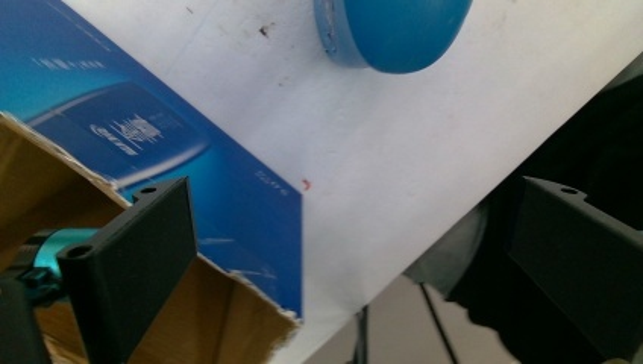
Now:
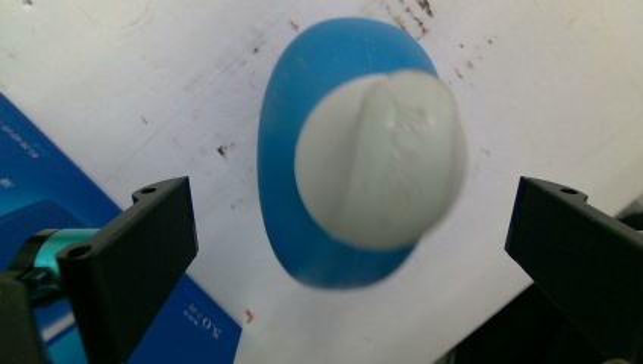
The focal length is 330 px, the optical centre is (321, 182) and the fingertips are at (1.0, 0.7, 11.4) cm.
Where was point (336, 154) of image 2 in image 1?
out of view
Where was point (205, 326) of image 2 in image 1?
[274, 187]
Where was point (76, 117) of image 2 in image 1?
[129, 15]
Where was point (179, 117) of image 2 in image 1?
[221, 2]
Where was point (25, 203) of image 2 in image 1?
[111, 82]
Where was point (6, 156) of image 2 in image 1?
[88, 49]
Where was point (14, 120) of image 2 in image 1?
[81, 21]
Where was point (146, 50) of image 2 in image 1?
out of view
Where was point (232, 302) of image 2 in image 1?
[290, 173]
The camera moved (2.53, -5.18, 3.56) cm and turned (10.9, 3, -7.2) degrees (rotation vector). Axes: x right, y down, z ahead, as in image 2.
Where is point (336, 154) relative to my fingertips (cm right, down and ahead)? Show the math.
Match in image 1: out of view, so can't triangulate
Depth ≈ 11.1 cm
Right of the camera = (x - centre x) × depth / focal length = (336 - 321) × 11.1 / 330 = 0.5 cm
Down from the camera = (y - centre y) × depth / focal length = (154 - 182) × 11.1 / 330 = -0.9 cm
From the fingertips = (right, down, depth) - fingertips = (0.5, -0.9, 11.1) - (1.0, 0.7, 11.4) = (-0.5, -1.6, -0.3) cm
Would the fingertips close on that exact spot? maybe
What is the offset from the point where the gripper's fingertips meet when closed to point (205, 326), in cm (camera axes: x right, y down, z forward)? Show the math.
Match in image 1: (274, 187)
Lens distortion: small
With the camera's turn undone = (274, 187) rotated by (-10.9, -3, 7.2) degrees = (251, 244)
Shift in y = 244 - 326 = -82 px
Pixels from centre = 244 - 182 = 62 px
Depth = (focal length × move down - pixels from centre × move ahead) / shift = (330 × (-5.18) - 62 × 3.56) / (-82) = (-1709.4 - 220.72) / (-82) = -1930.12 / (-82) = 23.5 cm
Right of the camera ≈ -8.3 cm
Down from the camera ≈ 10.4 cm
From the fingertips = (right, down, depth) - fingertips = (-8.3, 10.4, 23.5) - (1.0, 0.7, 11.4) = (-9.3, 9.7, 12.1) cm
Would the fingertips close on that exact spot? no
